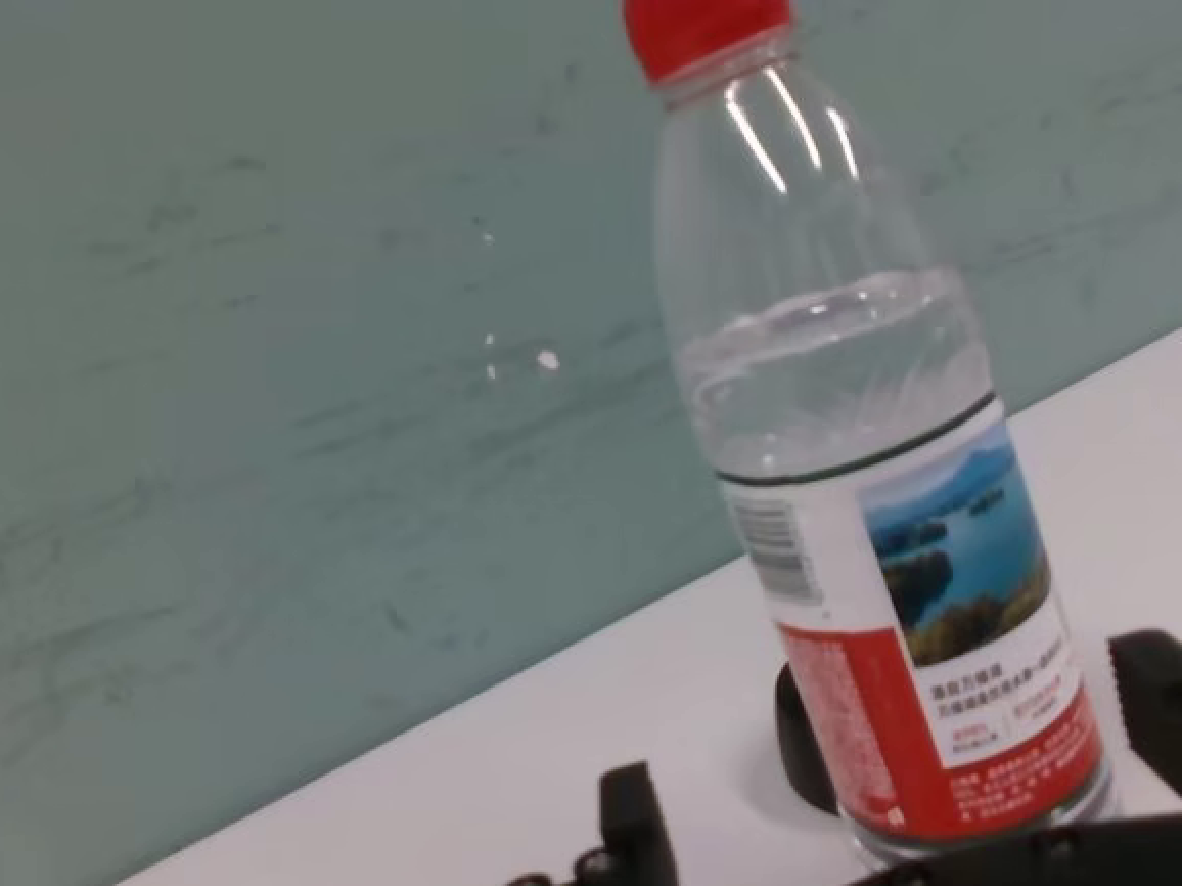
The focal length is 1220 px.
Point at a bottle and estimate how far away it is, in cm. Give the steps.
Pixel: (827, 346)
Edges: (706, 455), (988, 370)
Span in the image = sqrt((988 - 706)^2 + (455 - 370)^2) = 295 px
True span ≈ 6.0 cm
Distance = focal length * true span / span in the image = 1220 * 6.0 / 295 = 24.8 cm
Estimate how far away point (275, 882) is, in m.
0.445
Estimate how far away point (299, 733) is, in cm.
51.5
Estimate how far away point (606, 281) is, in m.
0.542
